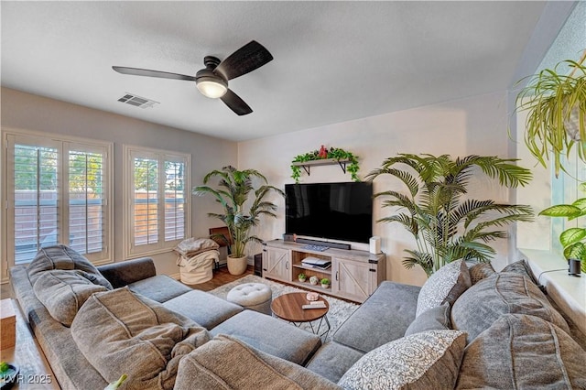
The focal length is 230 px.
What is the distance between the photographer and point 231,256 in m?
4.13

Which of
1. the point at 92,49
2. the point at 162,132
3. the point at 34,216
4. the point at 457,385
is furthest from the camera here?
the point at 162,132

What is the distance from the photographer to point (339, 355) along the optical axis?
1344mm

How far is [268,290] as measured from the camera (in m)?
2.38

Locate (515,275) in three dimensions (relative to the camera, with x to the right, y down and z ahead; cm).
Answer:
(123, 44, 127)

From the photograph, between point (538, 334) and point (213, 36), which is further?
point (213, 36)

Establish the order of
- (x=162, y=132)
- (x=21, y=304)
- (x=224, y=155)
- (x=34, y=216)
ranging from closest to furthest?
(x=21, y=304) < (x=34, y=216) < (x=162, y=132) < (x=224, y=155)

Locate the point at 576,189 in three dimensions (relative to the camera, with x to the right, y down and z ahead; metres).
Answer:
(1.91, -0.04, 1.55)

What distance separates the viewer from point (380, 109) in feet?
9.95

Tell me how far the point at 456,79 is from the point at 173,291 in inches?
137

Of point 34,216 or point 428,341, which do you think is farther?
point 34,216

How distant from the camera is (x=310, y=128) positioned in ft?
12.7

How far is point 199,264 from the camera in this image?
3619 mm

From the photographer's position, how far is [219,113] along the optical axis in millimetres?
3107

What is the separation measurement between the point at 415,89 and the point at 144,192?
150 inches

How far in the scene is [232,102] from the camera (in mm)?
2111

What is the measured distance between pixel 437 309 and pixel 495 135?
2.30 m

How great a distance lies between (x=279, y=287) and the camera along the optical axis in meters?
3.43

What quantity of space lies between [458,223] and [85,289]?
3.33 m

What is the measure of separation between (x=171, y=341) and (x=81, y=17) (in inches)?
78.2

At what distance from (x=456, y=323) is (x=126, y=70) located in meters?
2.62

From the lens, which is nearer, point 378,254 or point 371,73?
point 371,73

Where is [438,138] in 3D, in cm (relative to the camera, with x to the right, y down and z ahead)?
(180, -70, 286)
